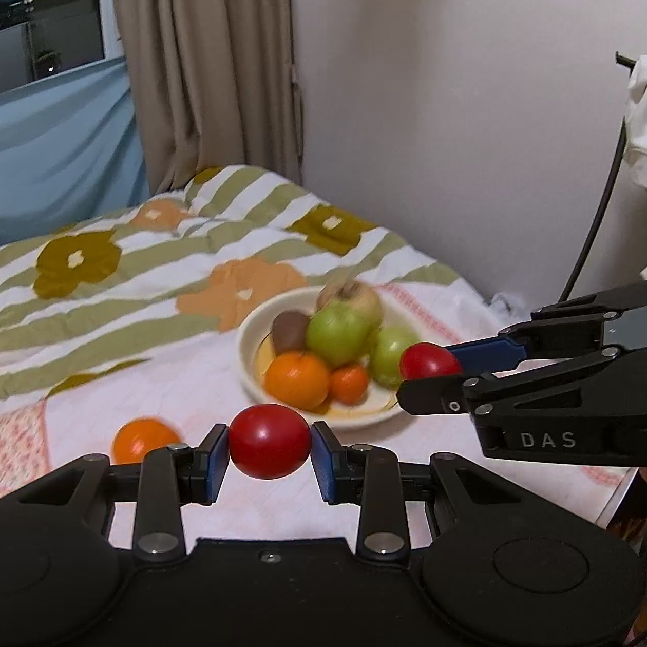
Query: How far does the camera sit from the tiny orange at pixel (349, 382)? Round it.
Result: 34 cm
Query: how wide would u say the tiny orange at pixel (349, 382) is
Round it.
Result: 4 cm
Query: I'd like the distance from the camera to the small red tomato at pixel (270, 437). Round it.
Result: 14 cm
